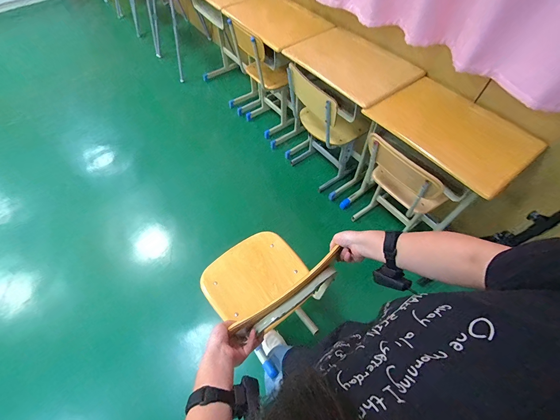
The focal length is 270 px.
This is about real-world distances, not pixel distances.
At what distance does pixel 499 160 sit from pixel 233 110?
6.992ft

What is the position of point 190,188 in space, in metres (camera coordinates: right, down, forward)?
(-0.733, -0.176, 2.245)

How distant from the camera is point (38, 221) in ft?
6.585

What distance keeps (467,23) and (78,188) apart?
2.697 metres

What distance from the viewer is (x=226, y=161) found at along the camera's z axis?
2.291m

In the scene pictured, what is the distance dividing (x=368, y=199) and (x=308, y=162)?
513 mm

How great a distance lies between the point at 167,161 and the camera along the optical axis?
2408 millimetres

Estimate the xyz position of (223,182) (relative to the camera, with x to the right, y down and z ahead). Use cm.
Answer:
(-46.0, -22.0, 220.8)

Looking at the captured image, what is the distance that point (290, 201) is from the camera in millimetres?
2060

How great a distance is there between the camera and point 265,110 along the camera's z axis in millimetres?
2309

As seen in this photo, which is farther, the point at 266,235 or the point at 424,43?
the point at 424,43

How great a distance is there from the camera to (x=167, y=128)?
8.387 feet

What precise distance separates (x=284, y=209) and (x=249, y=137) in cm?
70.2

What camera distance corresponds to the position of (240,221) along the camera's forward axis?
210.5cm

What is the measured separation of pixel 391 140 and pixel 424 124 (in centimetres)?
14.9

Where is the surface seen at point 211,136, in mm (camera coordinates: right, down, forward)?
(-623, -671, 2486)

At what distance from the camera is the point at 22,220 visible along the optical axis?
1999 millimetres

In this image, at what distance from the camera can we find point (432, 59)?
1212mm

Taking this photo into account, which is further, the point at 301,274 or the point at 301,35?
the point at 301,35

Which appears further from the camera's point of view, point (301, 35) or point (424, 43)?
point (301, 35)

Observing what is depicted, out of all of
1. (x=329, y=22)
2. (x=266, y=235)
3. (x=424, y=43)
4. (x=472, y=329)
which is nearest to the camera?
(x=472, y=329)

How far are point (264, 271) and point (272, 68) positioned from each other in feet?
4.104

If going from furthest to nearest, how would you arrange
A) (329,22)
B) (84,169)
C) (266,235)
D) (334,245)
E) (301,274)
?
(84,169) → (329,22) → (266,235) → (301,274) → (334,245)
